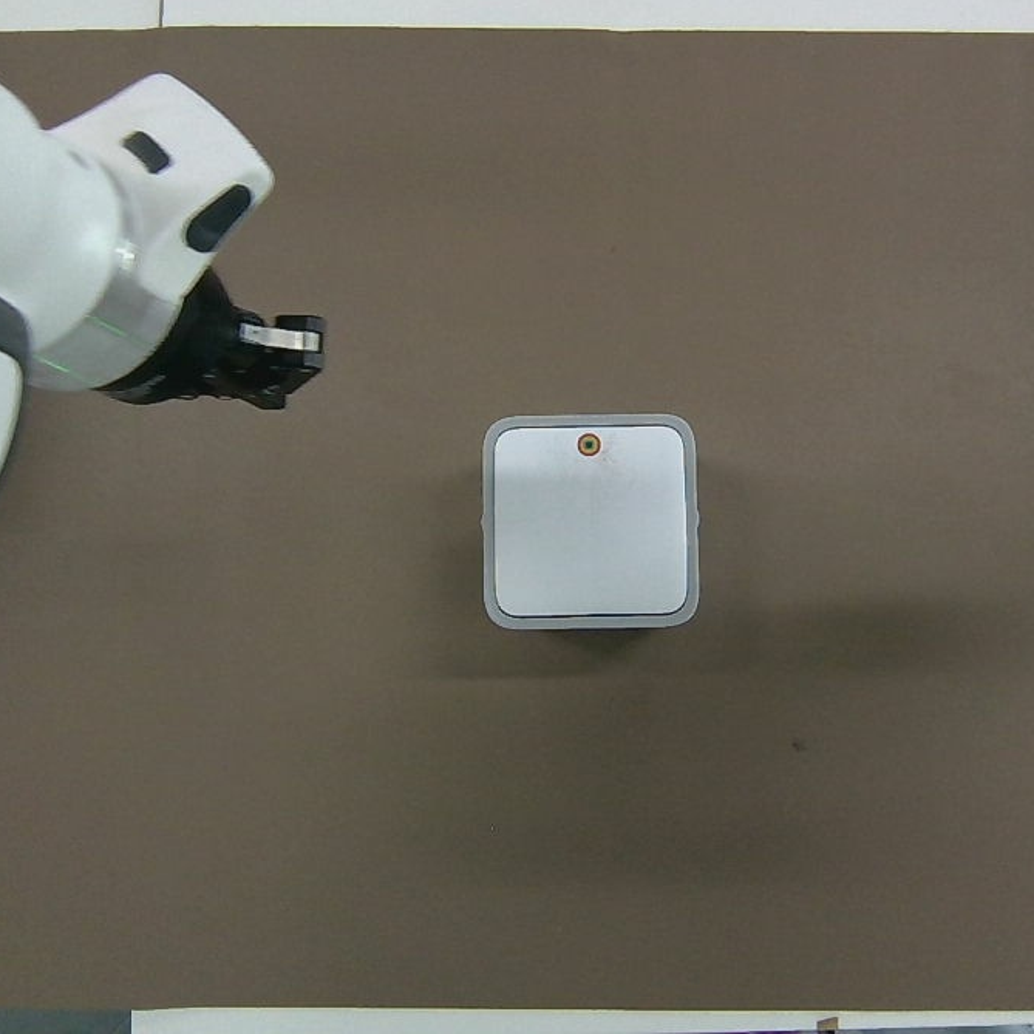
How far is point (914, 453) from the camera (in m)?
0.857
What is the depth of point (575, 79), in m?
0.893
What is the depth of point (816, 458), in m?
0.856
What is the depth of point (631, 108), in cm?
89.0
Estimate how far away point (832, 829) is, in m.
0.830
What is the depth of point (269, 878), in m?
0.820
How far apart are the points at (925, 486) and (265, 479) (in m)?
0.533
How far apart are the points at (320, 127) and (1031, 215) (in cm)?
59.8
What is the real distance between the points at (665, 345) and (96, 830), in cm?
58.8
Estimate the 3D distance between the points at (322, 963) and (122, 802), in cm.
19.8
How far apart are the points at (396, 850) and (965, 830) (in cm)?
44.5
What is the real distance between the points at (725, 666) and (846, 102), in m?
0.480
